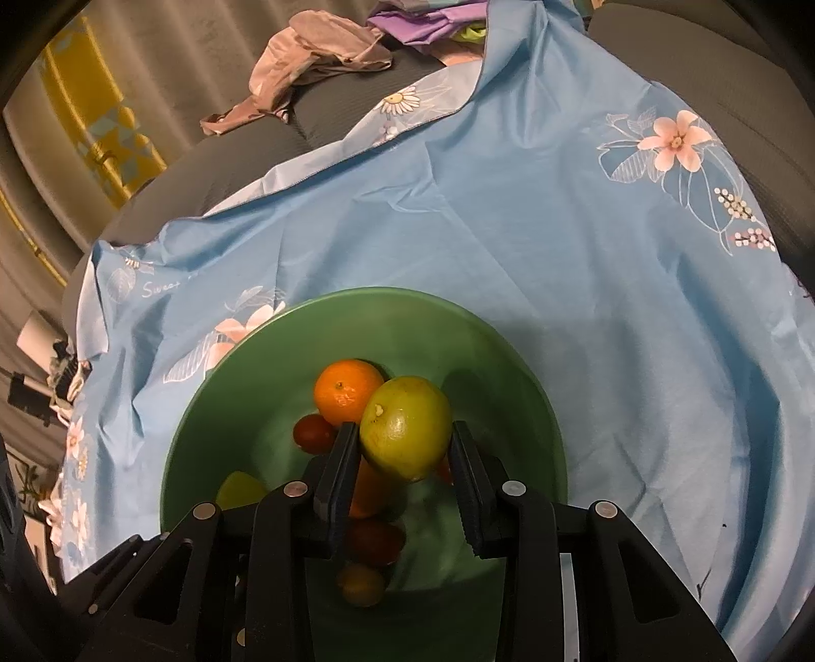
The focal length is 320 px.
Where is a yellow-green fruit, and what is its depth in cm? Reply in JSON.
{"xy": [406, 426], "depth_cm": 10.0}
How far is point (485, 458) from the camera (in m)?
0.097
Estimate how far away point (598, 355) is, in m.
0.182
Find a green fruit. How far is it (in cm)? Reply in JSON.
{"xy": [242, 488], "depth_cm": 12.6}
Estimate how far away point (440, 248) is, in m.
0.288
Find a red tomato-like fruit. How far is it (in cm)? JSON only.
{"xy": [312, 433], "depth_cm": 19.3}
